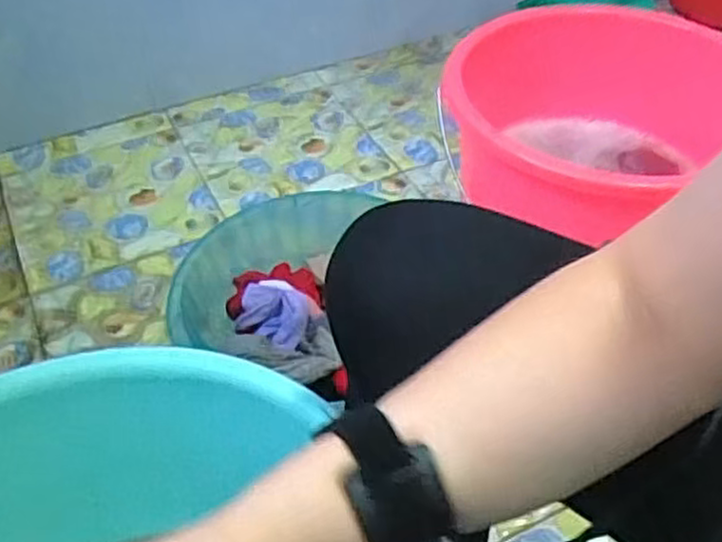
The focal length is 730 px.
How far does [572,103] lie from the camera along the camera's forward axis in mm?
926

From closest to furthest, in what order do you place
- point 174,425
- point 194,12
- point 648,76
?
1. point 174,425
2. point 648,76
3. point 194,12

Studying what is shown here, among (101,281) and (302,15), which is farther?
(302,15)

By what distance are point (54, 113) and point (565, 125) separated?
0.935m

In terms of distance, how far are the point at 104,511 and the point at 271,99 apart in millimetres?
822

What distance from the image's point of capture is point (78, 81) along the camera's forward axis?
1328 millimetres

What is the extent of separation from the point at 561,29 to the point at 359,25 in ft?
2.234

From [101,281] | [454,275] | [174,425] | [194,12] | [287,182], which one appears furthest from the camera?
[194,12]

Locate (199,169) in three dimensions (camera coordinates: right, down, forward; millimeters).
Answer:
(-259, -163, 1181)

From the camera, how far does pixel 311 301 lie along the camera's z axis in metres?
0.862

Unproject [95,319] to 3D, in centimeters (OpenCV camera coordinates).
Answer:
(-34.8, 6.3, 96.2)

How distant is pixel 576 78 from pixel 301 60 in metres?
0.733

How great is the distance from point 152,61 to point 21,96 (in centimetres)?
23.6

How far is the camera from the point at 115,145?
1197 millimetres

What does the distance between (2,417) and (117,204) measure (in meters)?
0.569

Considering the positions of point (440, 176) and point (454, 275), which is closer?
point (454, 275)

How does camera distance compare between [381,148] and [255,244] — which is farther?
[381,148]

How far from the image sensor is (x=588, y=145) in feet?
3.079

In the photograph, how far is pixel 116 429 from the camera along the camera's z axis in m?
0.636

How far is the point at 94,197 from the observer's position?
44.02 inches

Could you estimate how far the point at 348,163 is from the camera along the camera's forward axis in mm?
1190

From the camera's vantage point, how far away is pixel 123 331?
3.119 feet

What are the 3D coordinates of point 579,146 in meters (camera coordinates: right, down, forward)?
(0.278, -0.158, 0.936)
